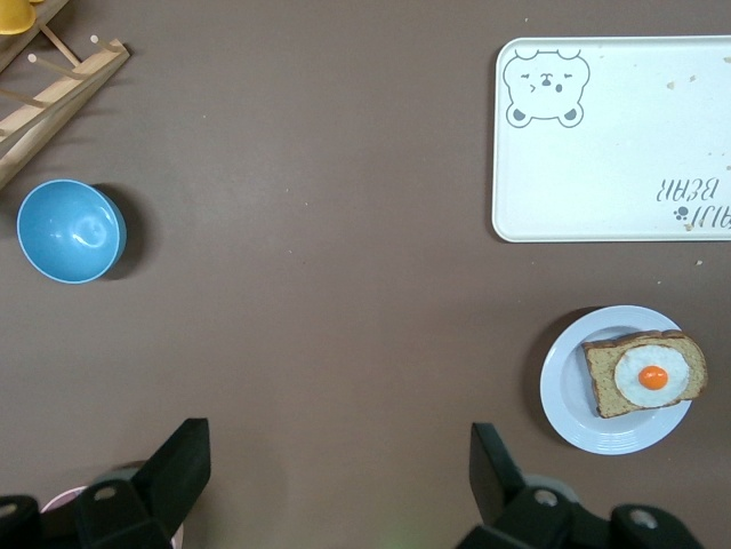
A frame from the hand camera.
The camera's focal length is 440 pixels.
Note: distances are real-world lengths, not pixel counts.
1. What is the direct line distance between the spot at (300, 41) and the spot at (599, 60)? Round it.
Looks like 0.40 m.
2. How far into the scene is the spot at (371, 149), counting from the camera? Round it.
That's 0.61 m.
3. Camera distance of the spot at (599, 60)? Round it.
The spot at (599, 60) sits about 0.59 m away.
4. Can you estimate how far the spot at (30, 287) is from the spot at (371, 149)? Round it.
About 0.53 m, straight-line.
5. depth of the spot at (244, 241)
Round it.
Looks like 0.63 m.
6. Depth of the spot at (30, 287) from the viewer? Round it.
Roughly 0.64 m from the viewpoint.
